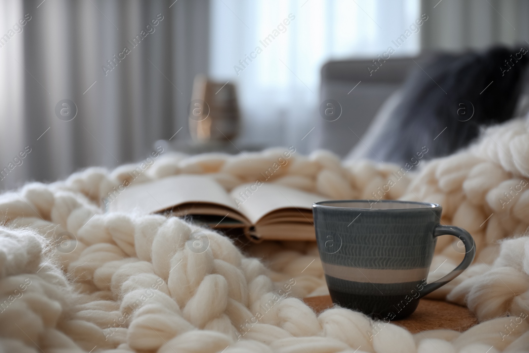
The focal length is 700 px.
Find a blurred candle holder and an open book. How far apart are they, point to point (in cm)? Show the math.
Blurred candle holder: at (213, 111), depth ≈ 183.6 cm
Open book: at (225, 206), depth ≈ 67.1 cm
Gap across the image ≈ 22.1 cm
Depth gap = 183.6 - 67.1 = 116.5 cm
Straight-line distance = √(gap across the image² + depth gap²) = √(22.1² + 116.5²) = 118.6 cm
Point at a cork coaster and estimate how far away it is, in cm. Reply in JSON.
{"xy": [420, 316], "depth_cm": 54.9}
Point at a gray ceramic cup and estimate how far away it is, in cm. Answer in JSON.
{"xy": [382, 254], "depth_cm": 52.3}
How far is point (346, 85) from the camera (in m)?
1.575
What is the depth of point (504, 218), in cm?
63.1
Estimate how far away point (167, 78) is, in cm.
235.0
